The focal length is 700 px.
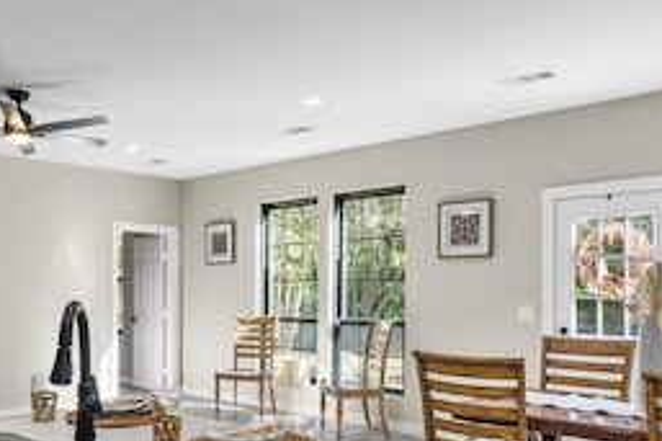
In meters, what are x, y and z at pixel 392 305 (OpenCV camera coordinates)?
(0.51, 0.78, 6.24)

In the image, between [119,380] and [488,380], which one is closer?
[488,380]

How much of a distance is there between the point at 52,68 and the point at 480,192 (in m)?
3.33

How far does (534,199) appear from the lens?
17.8ft

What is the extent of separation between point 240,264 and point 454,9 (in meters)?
4.39

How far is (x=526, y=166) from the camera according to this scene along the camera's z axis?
5.52 m

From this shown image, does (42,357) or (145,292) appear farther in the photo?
(145,292)

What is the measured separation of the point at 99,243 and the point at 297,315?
220 cm

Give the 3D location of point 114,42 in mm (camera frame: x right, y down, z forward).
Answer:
(-1149, -911, 3637)

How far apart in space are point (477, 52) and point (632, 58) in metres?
0.90

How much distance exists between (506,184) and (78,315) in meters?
4.46

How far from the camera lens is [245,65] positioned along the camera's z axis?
4.10 m

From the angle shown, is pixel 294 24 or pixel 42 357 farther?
pixel 42 357

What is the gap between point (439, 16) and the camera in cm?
353

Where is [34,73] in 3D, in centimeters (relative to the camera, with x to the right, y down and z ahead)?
(-178, -86, 406)

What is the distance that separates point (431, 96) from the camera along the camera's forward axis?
4920 millimetres

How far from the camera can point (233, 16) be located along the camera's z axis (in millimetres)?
3407

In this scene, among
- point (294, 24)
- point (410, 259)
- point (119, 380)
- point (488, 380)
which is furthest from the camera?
point (119, 380)

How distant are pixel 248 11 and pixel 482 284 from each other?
3131mm

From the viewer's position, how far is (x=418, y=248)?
19.8ft

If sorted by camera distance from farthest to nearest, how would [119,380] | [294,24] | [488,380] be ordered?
[119,380], [294,24], [488,380]

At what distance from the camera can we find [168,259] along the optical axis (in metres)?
7.83

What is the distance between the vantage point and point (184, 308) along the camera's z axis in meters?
7.77
